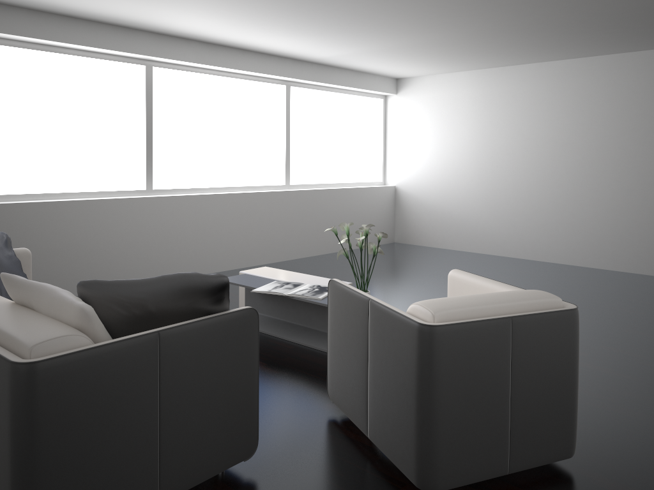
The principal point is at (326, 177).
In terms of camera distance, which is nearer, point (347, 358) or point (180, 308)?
point (180, 308)

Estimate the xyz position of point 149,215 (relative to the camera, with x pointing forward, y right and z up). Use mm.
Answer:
(5598, -1771, -376)

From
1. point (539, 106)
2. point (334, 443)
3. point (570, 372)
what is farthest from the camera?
point (539, 106)

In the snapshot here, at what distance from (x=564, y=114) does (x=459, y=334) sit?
18.2 feet

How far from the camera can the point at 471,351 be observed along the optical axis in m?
2.06

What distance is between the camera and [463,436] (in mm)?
2054

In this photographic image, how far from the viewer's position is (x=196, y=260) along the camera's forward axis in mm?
6018

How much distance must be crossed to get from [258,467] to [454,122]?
6300 millimetres

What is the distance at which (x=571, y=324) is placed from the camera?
224 centimetres

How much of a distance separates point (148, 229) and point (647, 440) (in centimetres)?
450

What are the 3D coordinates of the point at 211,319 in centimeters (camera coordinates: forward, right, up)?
(209, -43, -53)

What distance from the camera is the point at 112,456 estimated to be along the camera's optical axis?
1792mm

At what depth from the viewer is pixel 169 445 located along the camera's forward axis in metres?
1.96

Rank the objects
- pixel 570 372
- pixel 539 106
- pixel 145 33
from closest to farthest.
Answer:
pixel 570 372 < pixel 145 33 < pixel 539 106

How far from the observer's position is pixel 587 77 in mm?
6670

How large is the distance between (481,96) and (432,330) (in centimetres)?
608

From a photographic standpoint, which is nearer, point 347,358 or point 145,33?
point 347,358

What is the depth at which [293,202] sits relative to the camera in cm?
704

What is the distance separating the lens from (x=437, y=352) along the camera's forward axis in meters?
2.01

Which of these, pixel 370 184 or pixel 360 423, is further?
pixel 370 184

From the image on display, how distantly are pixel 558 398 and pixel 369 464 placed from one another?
805 millimetres

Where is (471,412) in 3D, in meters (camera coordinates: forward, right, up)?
(2.06, 0.53, -0.86)

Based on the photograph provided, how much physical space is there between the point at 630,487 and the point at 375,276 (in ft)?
13.0
